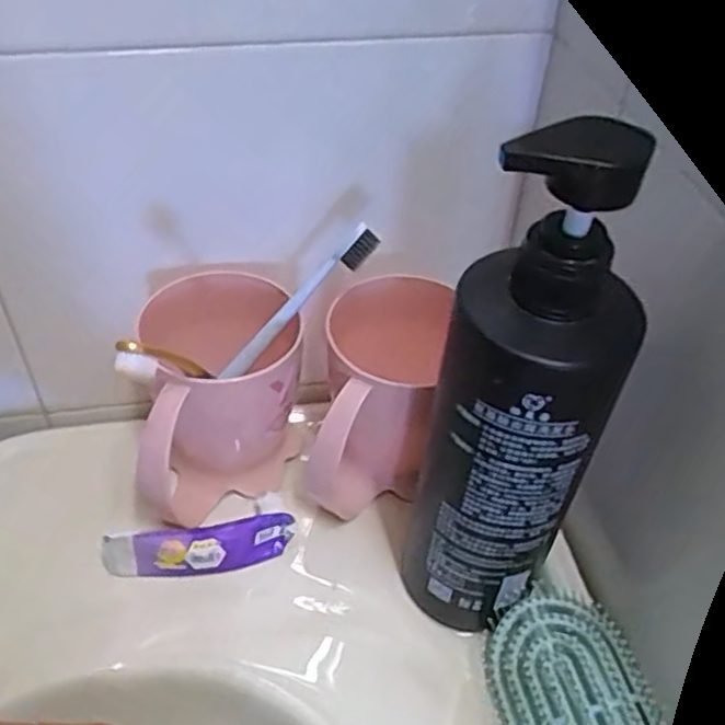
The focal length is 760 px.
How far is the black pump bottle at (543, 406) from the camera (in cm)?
34.5
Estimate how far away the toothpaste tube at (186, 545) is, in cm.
43.5
